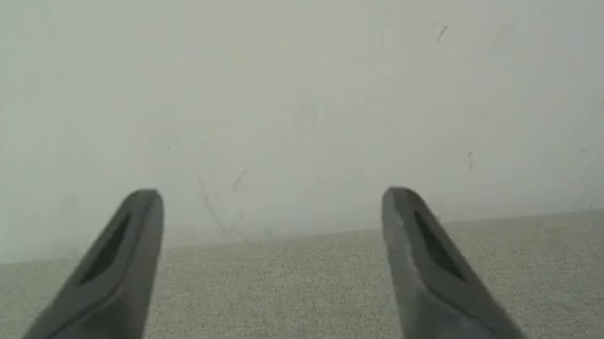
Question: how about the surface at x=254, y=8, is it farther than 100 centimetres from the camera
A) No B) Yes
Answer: A)

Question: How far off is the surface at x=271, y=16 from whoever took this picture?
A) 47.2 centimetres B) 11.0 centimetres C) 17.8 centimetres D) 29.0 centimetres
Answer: A)

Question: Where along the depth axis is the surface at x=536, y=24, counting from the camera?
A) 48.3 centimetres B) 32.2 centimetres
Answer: A)

